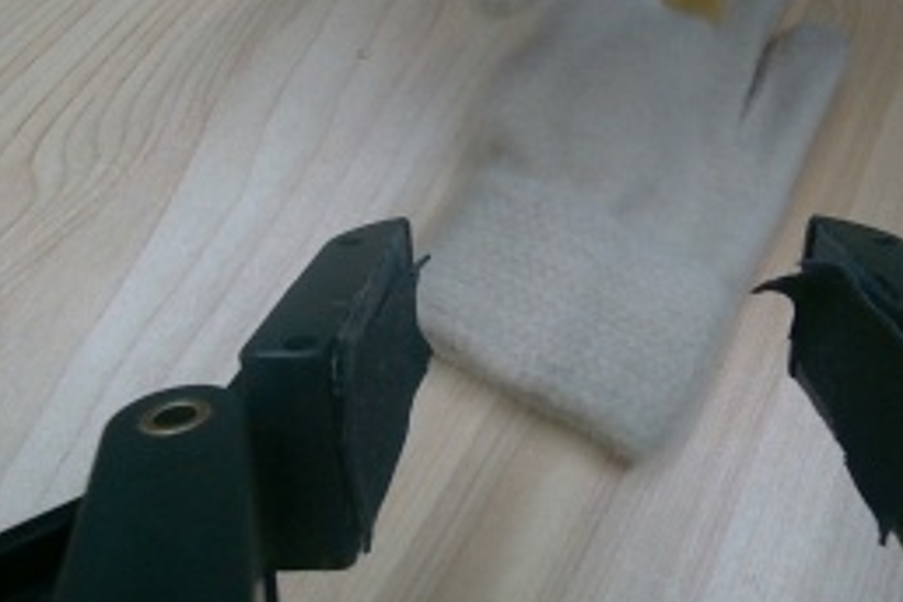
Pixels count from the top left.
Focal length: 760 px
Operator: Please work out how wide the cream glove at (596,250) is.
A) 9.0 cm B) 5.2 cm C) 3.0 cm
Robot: A
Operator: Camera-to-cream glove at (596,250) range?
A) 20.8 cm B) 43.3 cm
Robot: A
